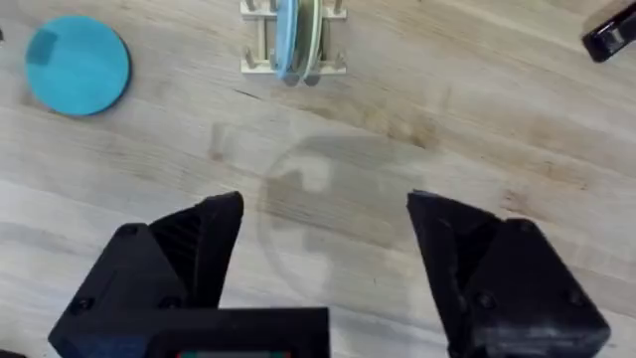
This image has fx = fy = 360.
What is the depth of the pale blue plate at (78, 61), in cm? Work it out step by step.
True size ≈ 11.7 cm
Opposite edges: (26, 65), (129, 65)
Apparent size = 129 - 26 = 103 px
Depth = focal length · true size / apparent size = 360 · 11.7 / 103 = 40.9 cm
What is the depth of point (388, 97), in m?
0.460
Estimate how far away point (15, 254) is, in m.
0.430
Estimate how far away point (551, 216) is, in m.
0.481
